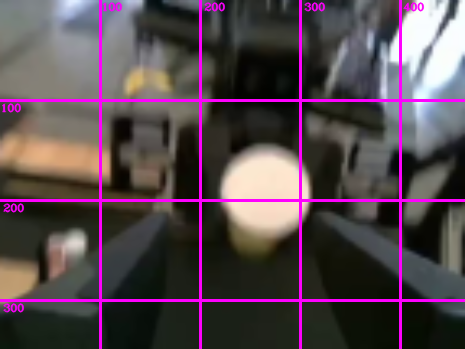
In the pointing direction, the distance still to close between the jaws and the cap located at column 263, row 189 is 0.6 cm.
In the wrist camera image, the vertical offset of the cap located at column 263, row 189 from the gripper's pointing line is 1.0 cm up.
